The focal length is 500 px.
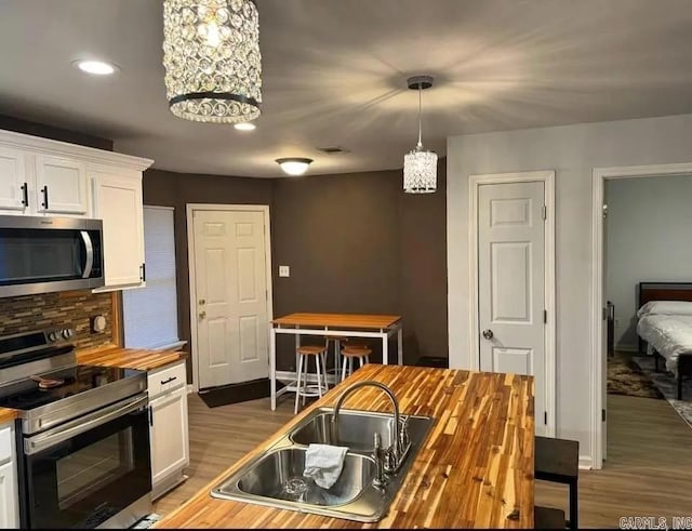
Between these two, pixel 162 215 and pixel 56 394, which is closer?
pixel 56 394

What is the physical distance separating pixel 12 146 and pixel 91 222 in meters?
0.54

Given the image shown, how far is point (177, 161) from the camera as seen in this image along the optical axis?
4559 millimetres

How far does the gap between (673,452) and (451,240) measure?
2.24m

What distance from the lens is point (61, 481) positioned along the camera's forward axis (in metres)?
2.36

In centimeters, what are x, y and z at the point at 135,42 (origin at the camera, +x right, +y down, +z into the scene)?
(-78, -83, 187)

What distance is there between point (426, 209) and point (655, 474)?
117 inches

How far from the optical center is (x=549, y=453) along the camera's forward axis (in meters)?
2.16

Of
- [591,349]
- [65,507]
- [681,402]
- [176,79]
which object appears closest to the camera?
[176,79]

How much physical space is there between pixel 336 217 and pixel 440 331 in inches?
67.1

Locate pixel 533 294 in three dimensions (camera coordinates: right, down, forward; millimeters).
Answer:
(1326, 206, 3545)

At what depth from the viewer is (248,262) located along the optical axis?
577cm

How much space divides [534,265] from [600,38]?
6.18 ft

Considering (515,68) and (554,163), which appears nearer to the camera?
(515,68)

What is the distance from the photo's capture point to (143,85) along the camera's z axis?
2359mm

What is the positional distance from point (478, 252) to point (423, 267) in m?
1.67

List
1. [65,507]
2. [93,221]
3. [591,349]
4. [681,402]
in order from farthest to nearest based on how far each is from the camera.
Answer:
[681,402] → [591,349] → [93,221] → [65,507]

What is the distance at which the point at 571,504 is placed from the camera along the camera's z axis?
6.79 feet

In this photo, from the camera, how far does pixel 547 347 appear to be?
3.51 metres

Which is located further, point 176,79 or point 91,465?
point 91,465

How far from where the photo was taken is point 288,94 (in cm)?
256

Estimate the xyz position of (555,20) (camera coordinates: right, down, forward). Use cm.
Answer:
(72, -84, 173)

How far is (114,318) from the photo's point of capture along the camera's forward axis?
3.59m
